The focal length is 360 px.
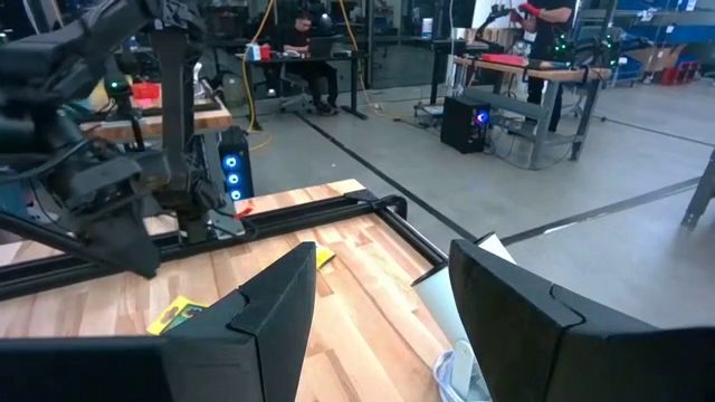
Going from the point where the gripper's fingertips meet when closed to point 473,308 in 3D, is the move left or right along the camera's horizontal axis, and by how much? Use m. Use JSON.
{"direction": "right", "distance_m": 0.018}

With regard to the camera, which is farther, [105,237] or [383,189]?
[383,189]

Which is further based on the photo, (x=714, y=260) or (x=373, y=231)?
(x=714, y=260)

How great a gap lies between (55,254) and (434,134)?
3.861m

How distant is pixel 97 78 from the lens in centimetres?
43.3

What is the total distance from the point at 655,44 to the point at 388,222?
6782 mm

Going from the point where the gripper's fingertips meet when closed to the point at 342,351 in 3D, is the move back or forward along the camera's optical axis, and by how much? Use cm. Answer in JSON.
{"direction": "forward", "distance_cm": 36.7}

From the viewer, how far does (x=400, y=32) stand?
4525 millimetres

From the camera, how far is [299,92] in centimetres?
491.2

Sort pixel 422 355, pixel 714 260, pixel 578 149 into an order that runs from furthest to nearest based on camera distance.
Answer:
pixel 578 149 → pixel 714 260 → pixel 422 355

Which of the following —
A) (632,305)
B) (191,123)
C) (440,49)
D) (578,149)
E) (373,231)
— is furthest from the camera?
(440,49)

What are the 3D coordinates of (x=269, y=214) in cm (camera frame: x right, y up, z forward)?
(-18.0, -3.5, 76.6)

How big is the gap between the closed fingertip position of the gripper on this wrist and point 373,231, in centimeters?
63.4

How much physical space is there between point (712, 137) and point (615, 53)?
186.4cm

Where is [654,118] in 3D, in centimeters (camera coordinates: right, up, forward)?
(382.7, 101.4, 461.1)

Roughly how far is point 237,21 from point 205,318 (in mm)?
4529

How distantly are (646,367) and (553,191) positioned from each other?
3.189 metres

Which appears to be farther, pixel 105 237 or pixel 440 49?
pixel 440 49

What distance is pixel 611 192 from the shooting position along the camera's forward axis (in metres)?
2.817

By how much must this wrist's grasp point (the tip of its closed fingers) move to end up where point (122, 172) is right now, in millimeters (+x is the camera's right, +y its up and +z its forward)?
(-252, 45, 265)

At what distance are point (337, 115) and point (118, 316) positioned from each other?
4.508 m

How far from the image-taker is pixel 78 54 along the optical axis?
0.410 m

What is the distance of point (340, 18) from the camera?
430.9cm

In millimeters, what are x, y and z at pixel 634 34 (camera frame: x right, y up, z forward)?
(4108, 2419, 5306)

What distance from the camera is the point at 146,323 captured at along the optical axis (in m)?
0.516

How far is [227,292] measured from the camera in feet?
1.895

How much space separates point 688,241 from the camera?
2194 millimetres
